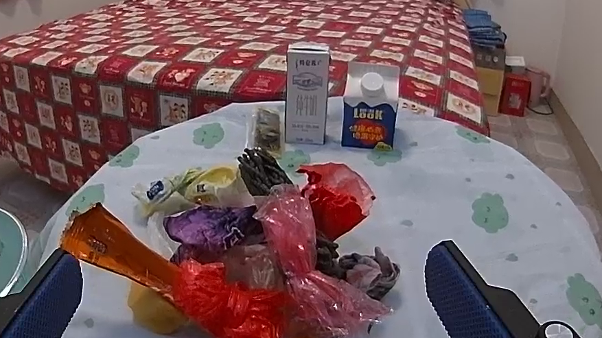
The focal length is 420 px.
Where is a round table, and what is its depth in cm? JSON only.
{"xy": [539, 252], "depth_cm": 33.4}
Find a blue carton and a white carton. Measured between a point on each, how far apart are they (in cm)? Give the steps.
Blue carton: pixel (368, 109), depth ≈ 53.6 cm
White carton: pixel (308, 93), depth ≈ 55.0 cm
Difference across the image ≈ 8.1 cm
Depth difference = 55.0 − 53.6 = 1.4 cm
Total distance = √(difference across the image² + depth difference²) = √(8.1² + 1.4²) = 8.2 cm
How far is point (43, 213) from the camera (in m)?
1.403
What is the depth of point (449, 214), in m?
0.412
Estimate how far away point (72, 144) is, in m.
1.141
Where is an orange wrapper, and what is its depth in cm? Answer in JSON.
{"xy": [117, 249], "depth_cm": 26.9}
